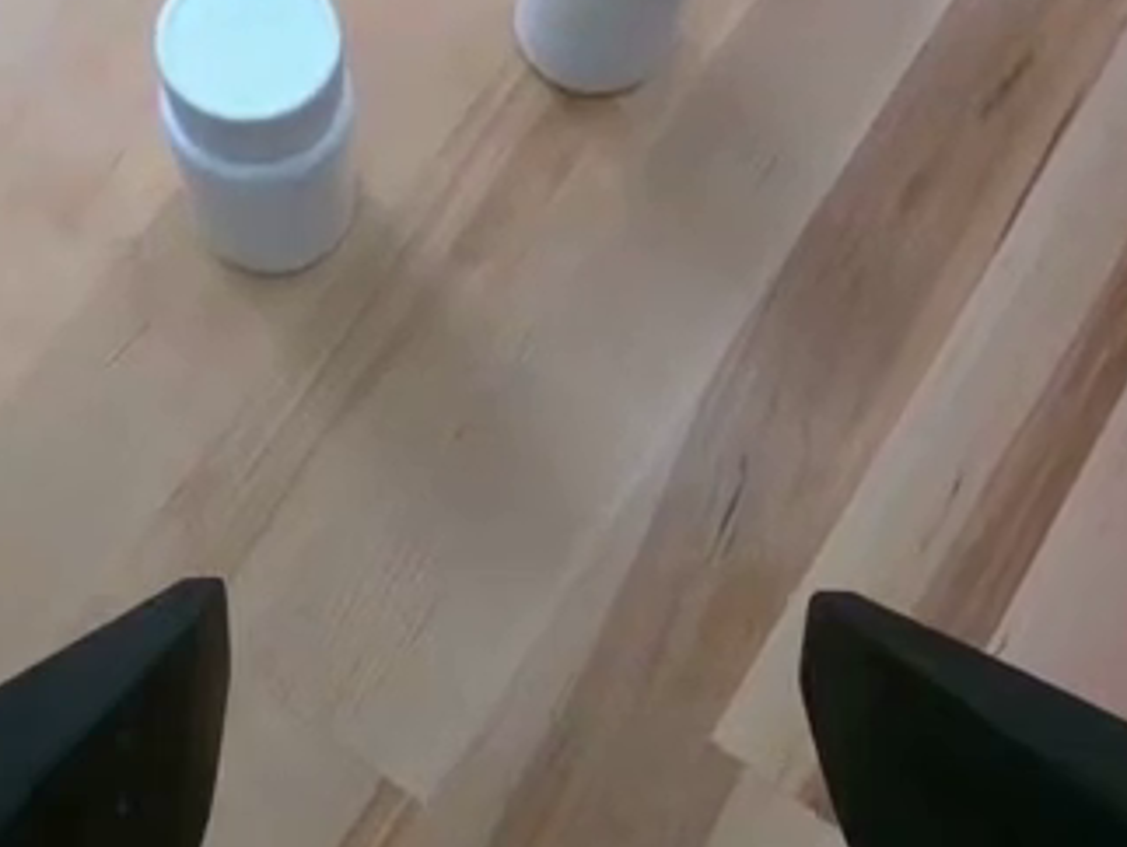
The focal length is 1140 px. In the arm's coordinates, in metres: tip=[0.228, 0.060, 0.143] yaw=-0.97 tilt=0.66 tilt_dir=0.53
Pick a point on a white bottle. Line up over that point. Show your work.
White bottle: at (582, 26)
Going straight down, the gripper lands at: (444, 747)
Offset right in the image ≈ 0.031 m
Offset up in the image ≈ 0.163 m
Image right, in the arm's axes = (cos(yaw), sin(yaw)) = (cos(-0.97), sin(-0.97)) = (0.565, -0.825)
Image up, in the arm's axes = (-sin(yaw), cos(yaw)) = (0.825, 0.565)
Move = offset right × image right + offset up × image up = 0.031 × (0.565, -0.825) + 0.163 × (0.825, 0.565) = (0.152, 0.067) m
Target = tip + move = (0.228, 0.060) + (0.152, 0.067) = (0.380, 0.127) m
Length of the move = √(0.152² + 0.067²) = 0.166 m
Lined up before moving (within 0.02 m)? 0.166 ≥ 0.02, so no
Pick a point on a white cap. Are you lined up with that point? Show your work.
White cap: at (250, 43)
Going straight down, the gripper lands at: (444, 747)
Offset right in the image ≈ -0.040 m
Offset up in the image ≈ 0.123 m
Image right, in the arm's axes = (cos(yaw), sin(yaw)) = (cos(-0.97), sin(-0.97)) = (0.565, -0.825)
Image up, in the arm's axes = (-sin(yaw), cos(yaw)) = (0.825, 0.565)
Move = offset right × image right + offset up × image up = -0.040 × (0.565, -0.825) + 0.123 × (0.825, 0.565) = (0.079, 0.102) m
Target = tip + move = (0.228, 0.060) + (0.079, 0.102) = (0.307, 0.162) m
Length of the move = √(0.079² + 0.102²) = 0.129 m
Lined up (within 0.02 m)? 0.129 ≥ 0.02, so no
